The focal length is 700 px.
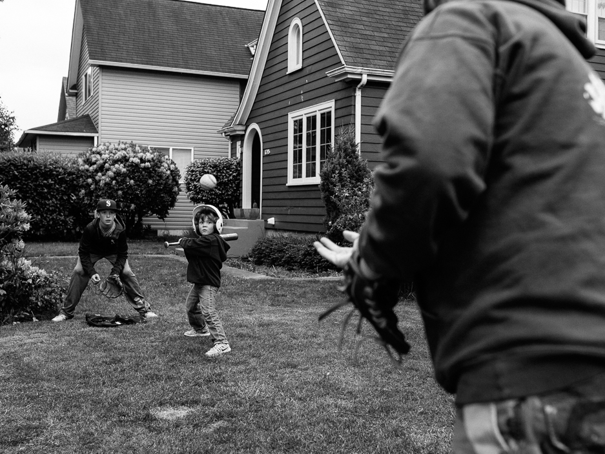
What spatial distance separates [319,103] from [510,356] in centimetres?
1461

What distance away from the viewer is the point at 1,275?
884cm

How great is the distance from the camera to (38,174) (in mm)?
20387

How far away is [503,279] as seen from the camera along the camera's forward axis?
1447 millimetres

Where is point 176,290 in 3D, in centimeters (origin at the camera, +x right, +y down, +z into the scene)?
(-201, 101, 1123)

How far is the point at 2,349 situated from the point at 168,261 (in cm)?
785

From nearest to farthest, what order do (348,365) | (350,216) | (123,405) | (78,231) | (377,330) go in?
(377,330) < (123,405) < (348,365) < (350,216) < (78,231)

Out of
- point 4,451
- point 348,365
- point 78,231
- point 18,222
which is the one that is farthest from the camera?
point 78,231

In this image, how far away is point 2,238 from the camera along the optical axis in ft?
29.9

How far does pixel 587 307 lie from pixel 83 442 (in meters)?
3.97

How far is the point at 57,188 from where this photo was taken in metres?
20.6

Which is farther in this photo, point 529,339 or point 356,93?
point 356,93

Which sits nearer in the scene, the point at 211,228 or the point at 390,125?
the point at 390,125

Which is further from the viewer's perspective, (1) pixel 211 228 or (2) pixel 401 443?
(1) pixel 211 228

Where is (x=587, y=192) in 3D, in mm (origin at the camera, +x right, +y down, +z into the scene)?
(587, -72, 1431)

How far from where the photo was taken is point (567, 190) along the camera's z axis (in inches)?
56.3

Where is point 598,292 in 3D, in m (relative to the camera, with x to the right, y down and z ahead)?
(0.60, 0.13, 1.40)

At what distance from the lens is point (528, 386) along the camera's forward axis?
1395 mm

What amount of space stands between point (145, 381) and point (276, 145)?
12.7 m

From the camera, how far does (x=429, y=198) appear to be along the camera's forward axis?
4.63 feet

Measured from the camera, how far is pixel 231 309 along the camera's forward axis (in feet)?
31.3

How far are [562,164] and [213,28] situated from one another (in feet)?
93.5

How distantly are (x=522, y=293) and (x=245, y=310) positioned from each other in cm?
823
